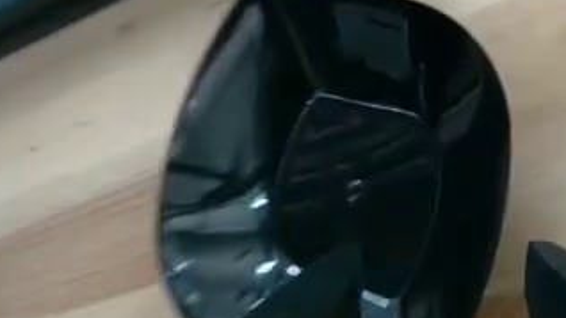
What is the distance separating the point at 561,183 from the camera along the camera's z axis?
0.431 feet

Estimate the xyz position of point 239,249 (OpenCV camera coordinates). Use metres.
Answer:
(-0.010, 0.023, 0.148)

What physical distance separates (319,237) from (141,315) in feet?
0.260

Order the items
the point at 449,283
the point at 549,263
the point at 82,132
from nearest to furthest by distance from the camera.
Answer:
the point at 549,263 → the point at 449,283 → the point at 82,132

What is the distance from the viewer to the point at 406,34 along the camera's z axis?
135 mm

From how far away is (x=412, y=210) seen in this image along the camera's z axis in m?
0.126

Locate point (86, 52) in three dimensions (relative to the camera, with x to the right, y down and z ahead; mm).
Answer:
(-71, -39, 230)

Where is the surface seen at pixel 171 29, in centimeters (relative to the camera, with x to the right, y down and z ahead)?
(-3.7, -4.5, 21.1)

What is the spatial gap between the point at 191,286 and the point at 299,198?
0.035 m

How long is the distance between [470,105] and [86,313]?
145mm

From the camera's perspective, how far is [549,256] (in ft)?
0.294

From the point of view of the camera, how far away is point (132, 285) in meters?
0.195

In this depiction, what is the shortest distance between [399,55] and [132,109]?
109mm

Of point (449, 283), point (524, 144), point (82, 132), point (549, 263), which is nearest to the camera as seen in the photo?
point (549, 263)

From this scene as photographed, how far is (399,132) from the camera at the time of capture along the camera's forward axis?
0.133 meters

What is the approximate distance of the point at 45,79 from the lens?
23.9 cm

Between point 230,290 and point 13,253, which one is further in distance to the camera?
point 13,253

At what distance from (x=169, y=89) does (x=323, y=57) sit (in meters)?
0.075

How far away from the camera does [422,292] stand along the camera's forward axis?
0.118 m

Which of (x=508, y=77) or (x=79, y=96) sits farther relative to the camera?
(x=79, y=96)

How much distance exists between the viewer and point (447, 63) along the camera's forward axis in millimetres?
128

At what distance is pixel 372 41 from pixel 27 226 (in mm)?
150

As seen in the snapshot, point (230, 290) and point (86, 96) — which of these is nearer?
point (230, 290)
